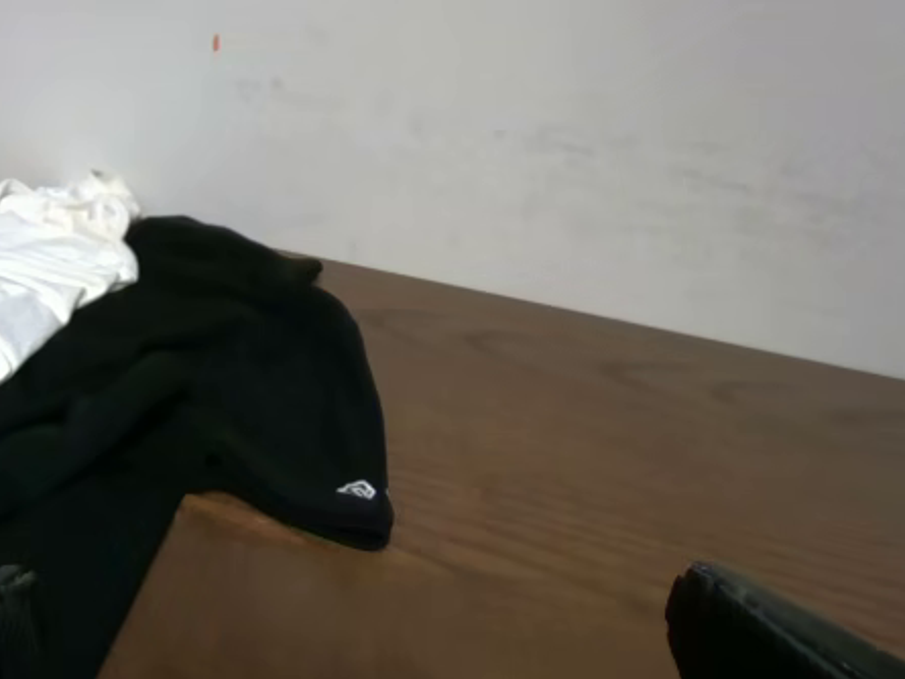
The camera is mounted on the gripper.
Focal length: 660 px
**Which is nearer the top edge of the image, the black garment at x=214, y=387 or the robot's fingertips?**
the black garment at x=214, y=387

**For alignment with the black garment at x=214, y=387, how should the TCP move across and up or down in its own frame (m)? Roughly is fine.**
left: 0.08m, down: 0.11m

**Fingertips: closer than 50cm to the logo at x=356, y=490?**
yep

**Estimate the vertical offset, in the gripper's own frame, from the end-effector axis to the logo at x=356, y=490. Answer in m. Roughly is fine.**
down: 0.13m

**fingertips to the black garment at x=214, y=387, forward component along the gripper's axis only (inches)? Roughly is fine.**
roughly 11in

